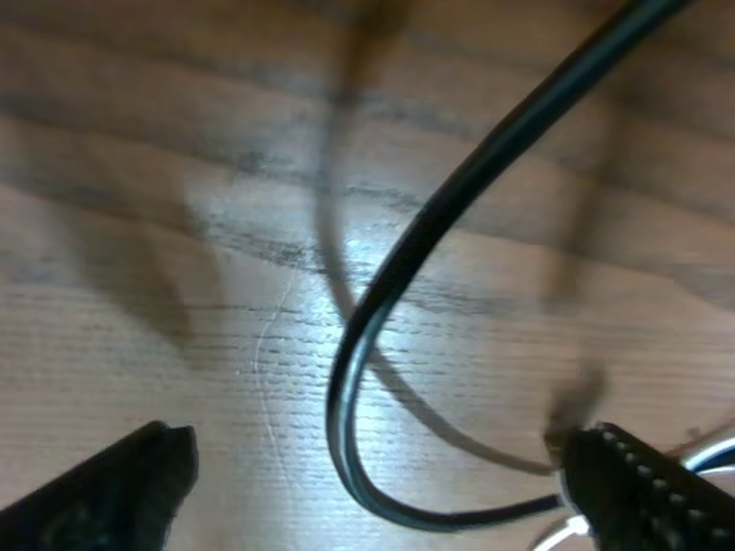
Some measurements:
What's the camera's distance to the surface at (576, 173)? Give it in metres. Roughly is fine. About 0.09 m from the camera.
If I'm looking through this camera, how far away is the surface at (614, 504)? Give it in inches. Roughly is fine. I'd estimate 3 in.
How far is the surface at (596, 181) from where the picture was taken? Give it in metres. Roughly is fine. The surface at (596, 181) sits about 0.09 m away.
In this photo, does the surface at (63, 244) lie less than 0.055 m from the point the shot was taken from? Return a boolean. False
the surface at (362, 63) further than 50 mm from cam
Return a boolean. True
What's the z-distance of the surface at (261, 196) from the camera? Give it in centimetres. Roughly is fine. I'd estimate 8 cm.
